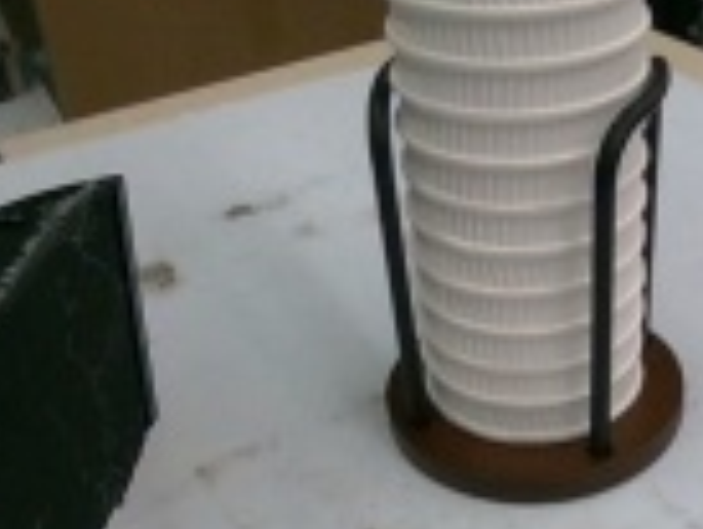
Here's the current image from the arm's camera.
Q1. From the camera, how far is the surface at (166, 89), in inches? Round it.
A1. About 81 in.

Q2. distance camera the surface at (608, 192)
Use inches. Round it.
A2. It's roughly 12 in from the lens.

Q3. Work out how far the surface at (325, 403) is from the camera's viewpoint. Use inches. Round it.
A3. Close to 17 in.

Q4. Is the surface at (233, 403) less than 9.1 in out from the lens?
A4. no

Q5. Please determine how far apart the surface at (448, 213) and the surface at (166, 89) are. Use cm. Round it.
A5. 179 cm or so.

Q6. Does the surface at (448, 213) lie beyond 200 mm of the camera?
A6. yes

